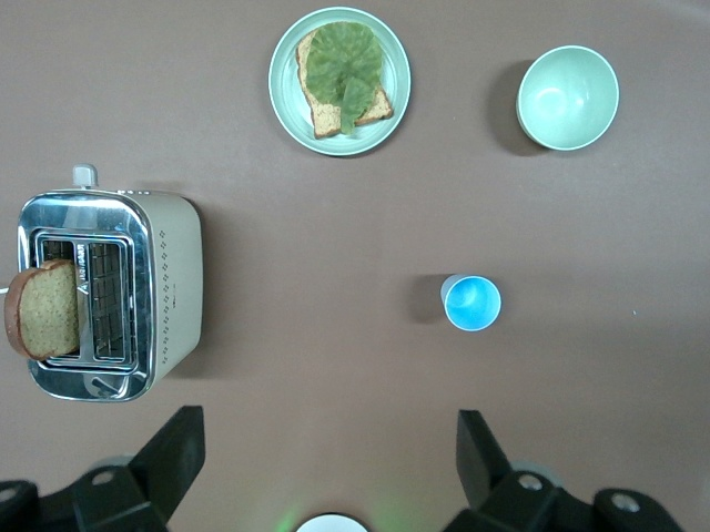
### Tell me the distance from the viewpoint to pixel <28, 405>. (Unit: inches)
27.6 in

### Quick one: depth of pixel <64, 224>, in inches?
18.9 in

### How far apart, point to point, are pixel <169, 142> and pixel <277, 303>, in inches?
11.4 in

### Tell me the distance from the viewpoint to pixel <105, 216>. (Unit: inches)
18.8 in

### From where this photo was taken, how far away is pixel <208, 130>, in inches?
25.0 in

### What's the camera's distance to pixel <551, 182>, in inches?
25.4 in

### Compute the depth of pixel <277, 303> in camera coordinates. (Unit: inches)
26.6 in

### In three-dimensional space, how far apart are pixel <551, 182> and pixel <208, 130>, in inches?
20.5 in

